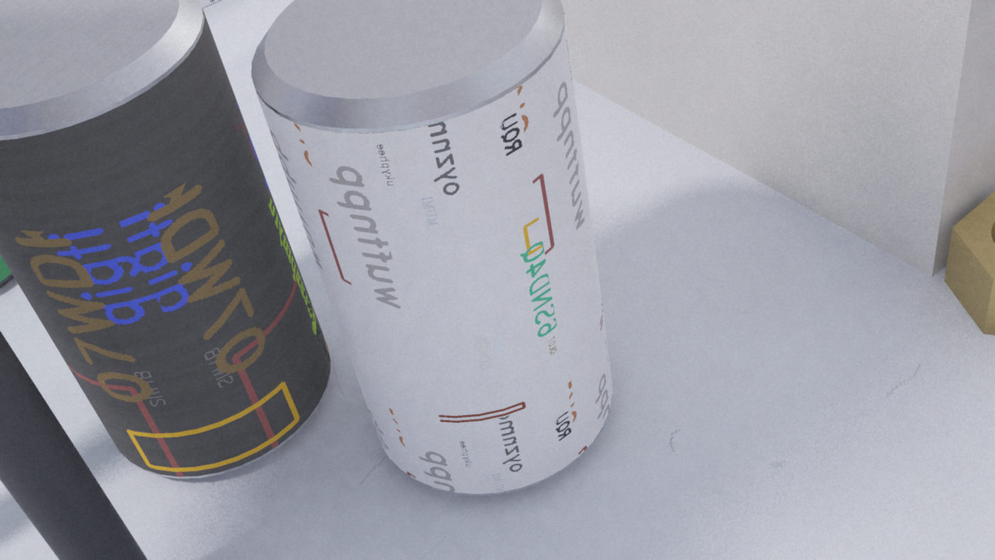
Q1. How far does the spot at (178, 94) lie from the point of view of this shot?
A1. 9.5 inches.

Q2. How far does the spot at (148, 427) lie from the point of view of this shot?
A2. 11.4 inches.

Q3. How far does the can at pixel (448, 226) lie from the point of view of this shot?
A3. 8.8 inches.

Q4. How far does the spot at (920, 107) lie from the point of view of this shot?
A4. 11.5 inches.

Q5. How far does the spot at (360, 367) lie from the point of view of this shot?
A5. 10.7 inches.

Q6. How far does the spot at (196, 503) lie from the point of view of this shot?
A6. 11.9 inches.

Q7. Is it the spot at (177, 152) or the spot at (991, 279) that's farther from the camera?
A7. The spot at (991, 279).

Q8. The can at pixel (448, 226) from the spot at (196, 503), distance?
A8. 5.0 inches.

